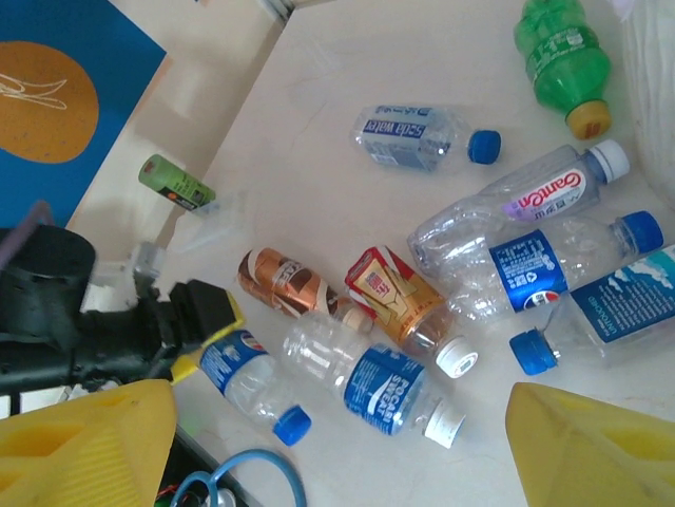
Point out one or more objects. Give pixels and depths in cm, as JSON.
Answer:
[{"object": "crumpled copper-brown labelled bottle", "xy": [283, 281], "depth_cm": 43.7}, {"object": "white cap", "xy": [458, 358], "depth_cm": 32.0}]

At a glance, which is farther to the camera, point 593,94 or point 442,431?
point 593,94

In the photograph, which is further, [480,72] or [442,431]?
[480,72]

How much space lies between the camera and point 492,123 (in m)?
0.44

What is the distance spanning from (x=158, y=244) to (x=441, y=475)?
0.61 metres

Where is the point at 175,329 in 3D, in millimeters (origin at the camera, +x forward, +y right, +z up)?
(345, -134, -63)

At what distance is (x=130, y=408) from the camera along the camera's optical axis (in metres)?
0.08

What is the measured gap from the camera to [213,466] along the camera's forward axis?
0.46 m

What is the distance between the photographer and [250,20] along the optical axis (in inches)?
31.29

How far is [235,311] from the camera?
39.2cm

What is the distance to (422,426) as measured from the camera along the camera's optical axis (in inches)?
12.77

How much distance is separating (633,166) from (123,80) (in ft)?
2.27

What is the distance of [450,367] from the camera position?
324 millimetres

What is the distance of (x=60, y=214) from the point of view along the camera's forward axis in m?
0.63

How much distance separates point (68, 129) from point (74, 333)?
0.45m

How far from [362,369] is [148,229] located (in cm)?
55.5

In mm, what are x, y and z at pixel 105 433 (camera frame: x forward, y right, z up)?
(68, -38, -30)

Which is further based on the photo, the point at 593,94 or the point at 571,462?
the point at 593,94
